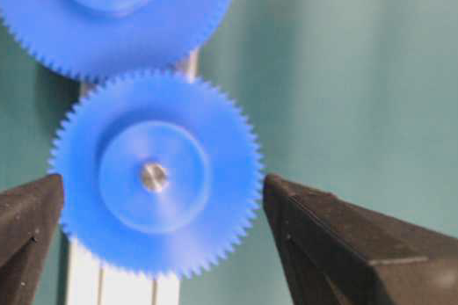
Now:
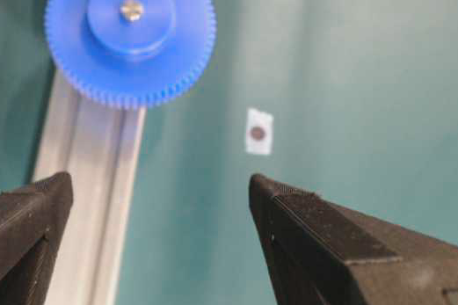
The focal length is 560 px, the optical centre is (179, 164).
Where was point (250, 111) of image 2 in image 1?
hidden
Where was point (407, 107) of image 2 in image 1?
out of view
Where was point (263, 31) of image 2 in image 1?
[323, 81]
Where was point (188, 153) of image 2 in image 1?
[238, 271]
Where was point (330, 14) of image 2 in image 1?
[414, 40]
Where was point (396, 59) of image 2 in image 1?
out of view
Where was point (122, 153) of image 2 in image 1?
[158, 292]
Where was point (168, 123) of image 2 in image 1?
hidden
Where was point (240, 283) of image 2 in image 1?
out of view
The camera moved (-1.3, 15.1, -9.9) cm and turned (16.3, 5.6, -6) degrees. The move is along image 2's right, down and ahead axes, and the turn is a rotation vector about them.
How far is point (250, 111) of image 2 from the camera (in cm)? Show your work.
Same point in image 1: hidden, so can't triangulate
Depth by eye ≈ 39.4 cm
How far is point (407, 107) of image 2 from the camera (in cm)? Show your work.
Same point in image 1: out of view, so can't triangulate
Depth by eye ≈ 41.1 cm
